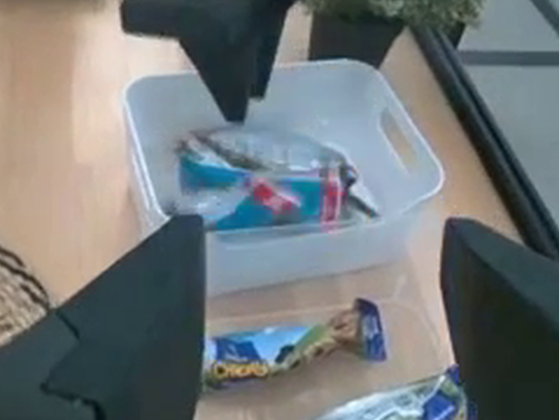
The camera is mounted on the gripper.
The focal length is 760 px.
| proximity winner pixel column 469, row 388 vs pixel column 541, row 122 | Pixel column 469, row 388. |
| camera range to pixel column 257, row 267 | 0.493 m. |
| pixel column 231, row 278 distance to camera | 0.492 m. |
